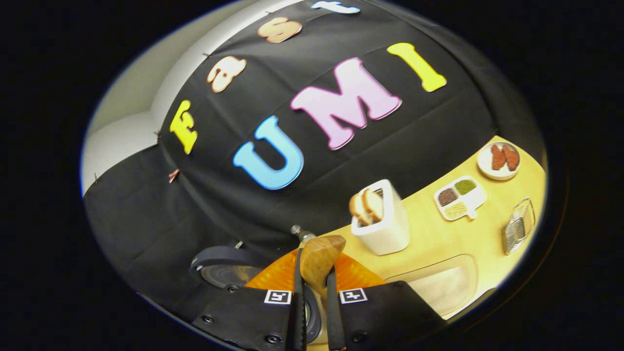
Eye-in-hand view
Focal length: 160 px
Not the pixel distance, the real one: how far is the surface at (339, 130) from the surface at (284, 129), in mm? Digits only.
212
Not the pixel distance, the real one: how far is the surface at (312, 287) from the surface at (309, 248), in mm? Digits only.
34
Not the pixel distance, the real one: how far is the surface at (340, 65) from the surface at (388, 283), in mm? Digits only.
682
Looking at this photo, what's the depth of the surface at (309, 248), in mm? Digits only.
94
Of the two, the surface at (284, 129) and the surface at (312, 287), which is closest to the camera?
surface at (312, 287)
Range to the surface at (340, 65), in mm? Digits only.
441
Who's closer to the camera, the surface at (339, 130) or the surface at (388, 283)?
surface at (388, 283)
